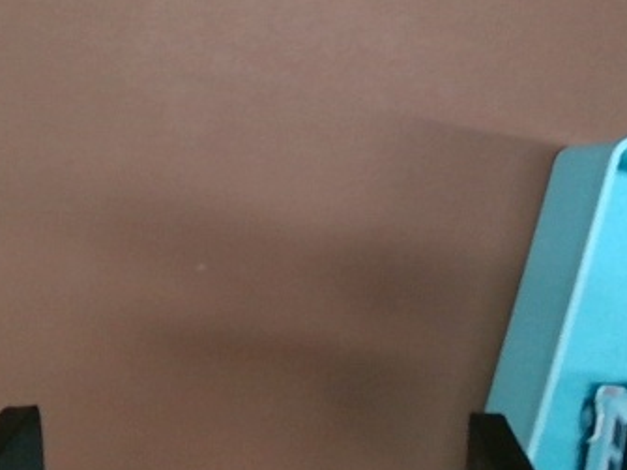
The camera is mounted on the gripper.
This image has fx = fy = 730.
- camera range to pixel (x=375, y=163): 0.465 m
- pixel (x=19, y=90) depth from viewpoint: 0.449 m
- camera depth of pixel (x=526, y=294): 0.464 m
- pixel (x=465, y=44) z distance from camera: 0.455 m
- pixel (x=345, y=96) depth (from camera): 0.458 m
